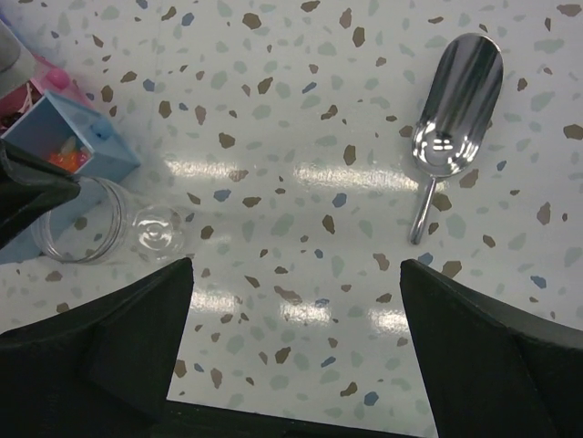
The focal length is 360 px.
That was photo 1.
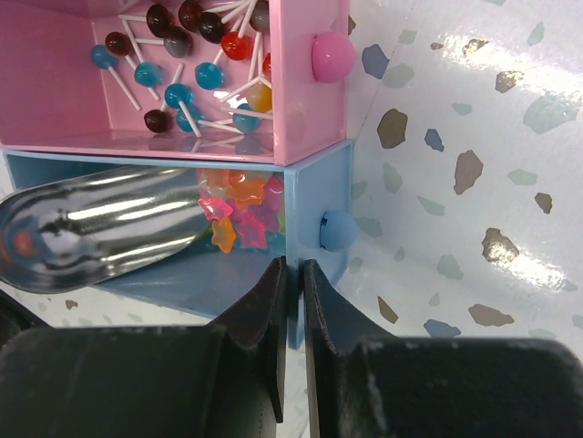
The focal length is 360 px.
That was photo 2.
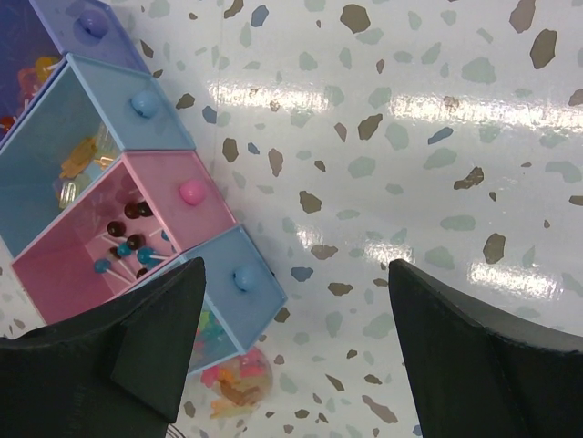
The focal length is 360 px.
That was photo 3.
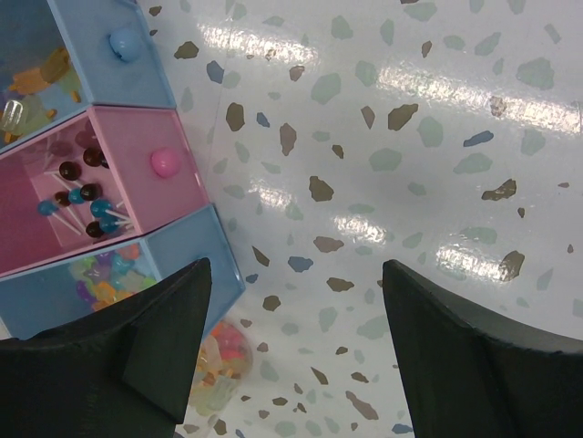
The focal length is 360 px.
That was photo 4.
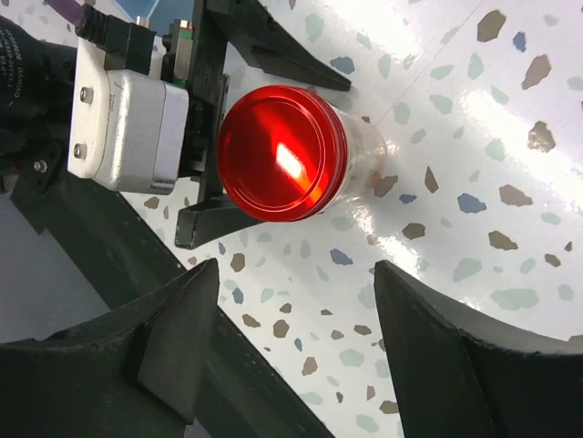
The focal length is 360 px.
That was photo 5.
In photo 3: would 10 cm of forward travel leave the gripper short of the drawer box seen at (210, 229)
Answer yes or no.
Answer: No
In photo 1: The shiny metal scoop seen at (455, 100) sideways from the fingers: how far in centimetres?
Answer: right: 13.1
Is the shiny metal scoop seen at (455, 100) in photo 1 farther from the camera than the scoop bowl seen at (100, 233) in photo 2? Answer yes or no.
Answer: Yes
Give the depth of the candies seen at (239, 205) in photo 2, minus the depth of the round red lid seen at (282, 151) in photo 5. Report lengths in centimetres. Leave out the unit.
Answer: 2.9
